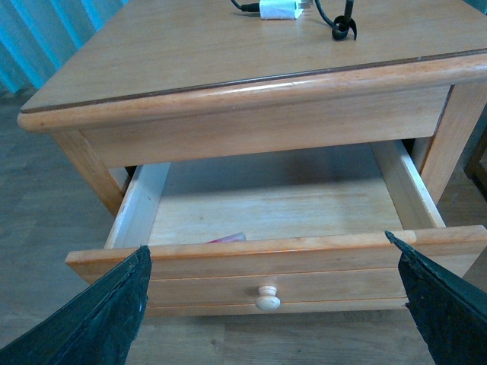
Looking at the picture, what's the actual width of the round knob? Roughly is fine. 2 cm
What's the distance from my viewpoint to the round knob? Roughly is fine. 29 cm
